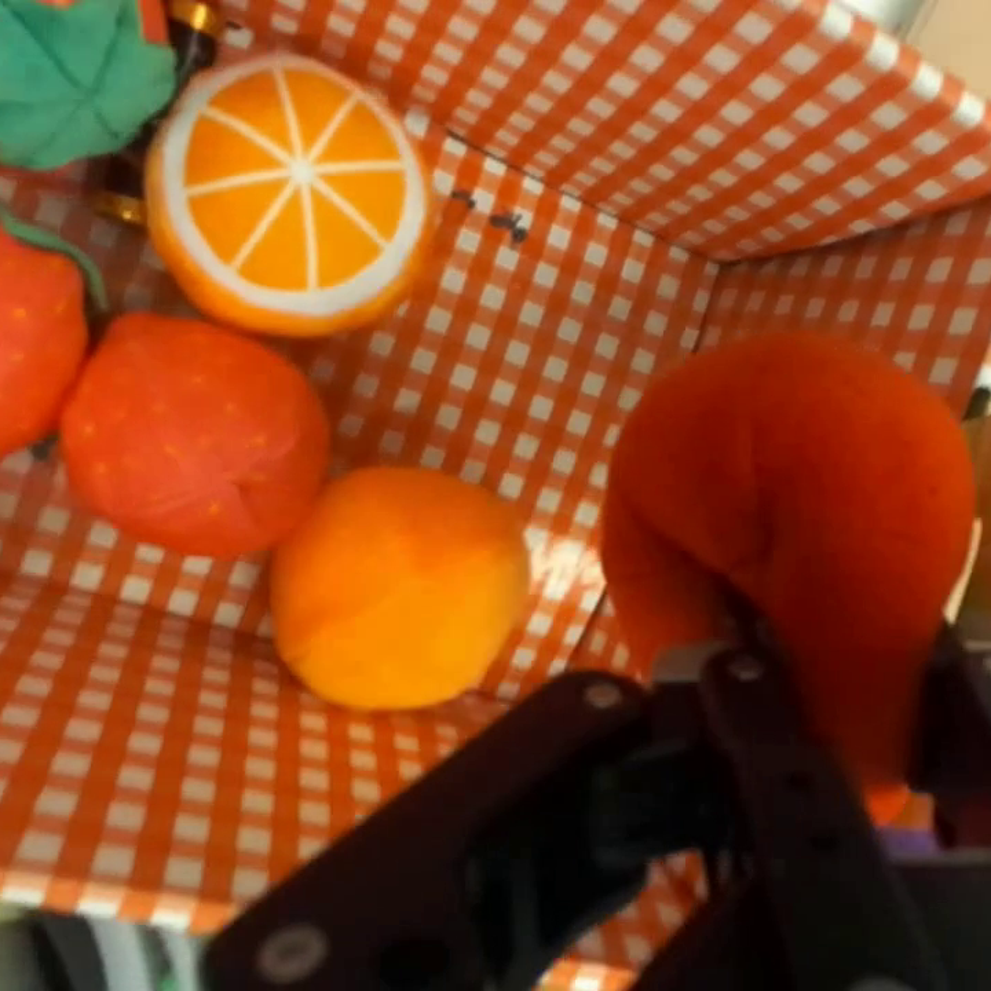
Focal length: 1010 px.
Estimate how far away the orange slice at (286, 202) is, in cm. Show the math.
True size ≈ 5.7 cm
Endpoints: (214, 316), (361, 86)
Apparent size = √((361 - 214)² + (316 - 86)²) = 273 px
Depth = focal length × true size / apparent size = 1010 × 5.7 / 273 = 21.1 cm
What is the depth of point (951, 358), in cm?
18.9
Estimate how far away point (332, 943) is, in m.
0.083
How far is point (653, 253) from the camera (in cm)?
26.5
